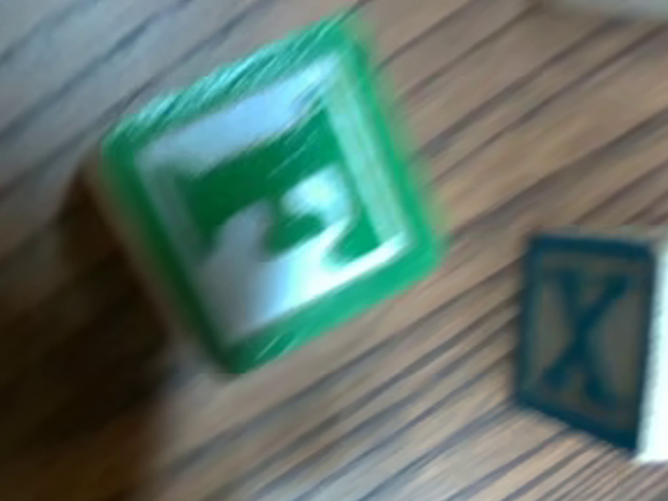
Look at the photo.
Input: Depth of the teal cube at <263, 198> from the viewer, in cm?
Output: 7.8 centimetres
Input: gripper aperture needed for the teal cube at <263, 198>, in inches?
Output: 1.2 inches
